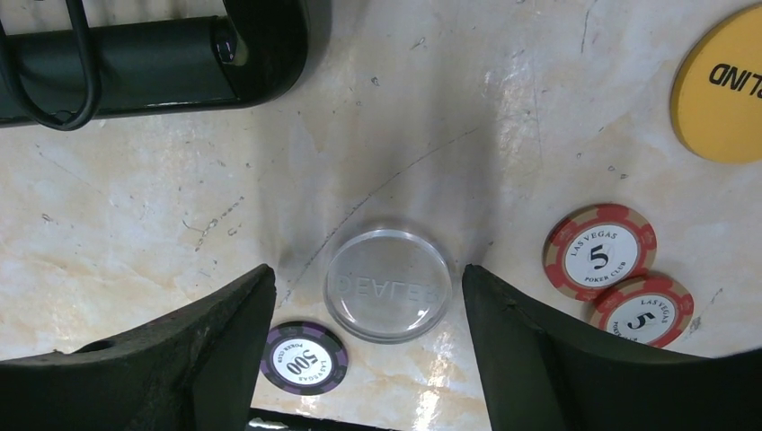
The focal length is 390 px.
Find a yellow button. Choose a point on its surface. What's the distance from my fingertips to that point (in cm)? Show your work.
Where the fingertips would meet: at (371, 271), depth ≈ 14.9 cm
Yellow button: at (718, 81), depth ≈ 11.8 cm
Forward = object depth − fingertip depth = 11.8 − 14.9 = -3.1 cm
Right of the fingertips ≈ 10.7 cm
Down from the fingertips ≈ -6.2 cm
Total distance = √(forward² + right² + down²) = √((-3.1)² + 10.7² + (-6.2)²) = 12.7 cm
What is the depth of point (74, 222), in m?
0.151
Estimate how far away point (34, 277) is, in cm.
16.3
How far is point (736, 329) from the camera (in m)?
0.156
